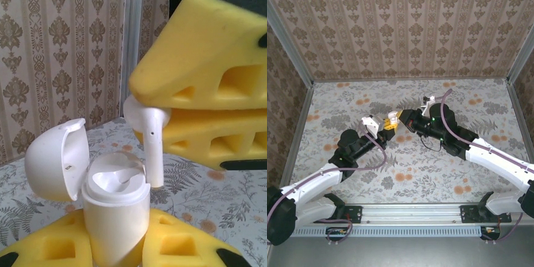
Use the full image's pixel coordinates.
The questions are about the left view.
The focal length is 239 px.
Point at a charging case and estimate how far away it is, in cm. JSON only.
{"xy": [115, 218], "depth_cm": 6.3}
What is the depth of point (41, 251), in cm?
6.4
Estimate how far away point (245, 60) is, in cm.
6.1
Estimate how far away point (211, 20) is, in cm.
6.4
